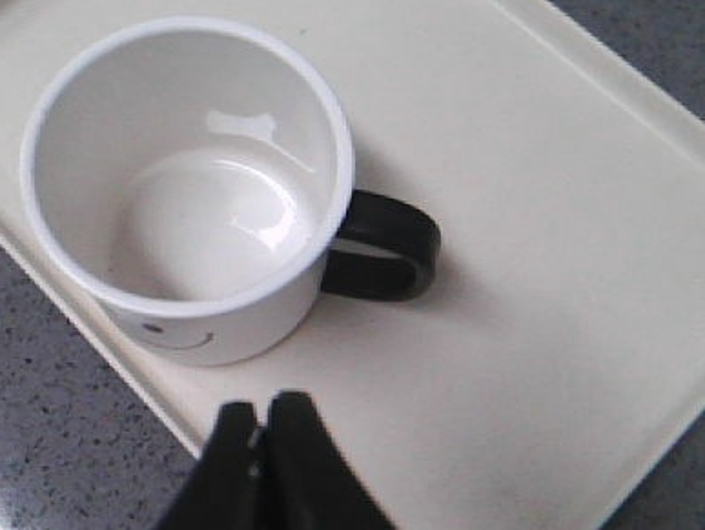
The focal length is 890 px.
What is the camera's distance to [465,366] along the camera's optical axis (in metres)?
0.33

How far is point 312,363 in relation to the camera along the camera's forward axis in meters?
0.32

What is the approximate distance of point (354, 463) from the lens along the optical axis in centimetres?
31.5

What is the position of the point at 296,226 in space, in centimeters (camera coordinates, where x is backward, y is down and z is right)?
(-33.0, -1.4, -2.1)

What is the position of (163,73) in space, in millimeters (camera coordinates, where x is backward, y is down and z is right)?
(-276, -60, -60)

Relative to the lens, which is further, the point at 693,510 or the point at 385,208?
the point at 693,510

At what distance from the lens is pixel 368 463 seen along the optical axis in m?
0.32

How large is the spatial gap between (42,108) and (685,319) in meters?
0.23

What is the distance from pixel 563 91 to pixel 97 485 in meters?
0.23

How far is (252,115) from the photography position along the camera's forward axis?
295 mm

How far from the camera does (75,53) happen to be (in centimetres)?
35.6

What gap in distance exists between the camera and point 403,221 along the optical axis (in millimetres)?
265

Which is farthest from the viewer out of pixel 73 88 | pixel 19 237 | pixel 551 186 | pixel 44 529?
pixel 551 186

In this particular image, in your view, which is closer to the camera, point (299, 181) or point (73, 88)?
point (73, 88)

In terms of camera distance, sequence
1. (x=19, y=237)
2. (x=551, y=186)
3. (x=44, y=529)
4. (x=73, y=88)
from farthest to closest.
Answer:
(x=551, y=186) → (x=19, y=237) → (x=44, y=529) → (x=73, y=88)

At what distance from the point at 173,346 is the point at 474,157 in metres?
0.14

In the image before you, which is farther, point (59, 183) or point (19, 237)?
point (19, 237)

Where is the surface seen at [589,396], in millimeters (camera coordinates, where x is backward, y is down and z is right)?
(-328, 46, 82)

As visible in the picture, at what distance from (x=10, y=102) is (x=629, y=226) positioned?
9.65 inches

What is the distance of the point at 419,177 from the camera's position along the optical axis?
348mm

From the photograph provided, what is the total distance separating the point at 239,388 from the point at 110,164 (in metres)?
0.09

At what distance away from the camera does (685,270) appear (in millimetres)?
345

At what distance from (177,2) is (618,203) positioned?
19.3 centimetres
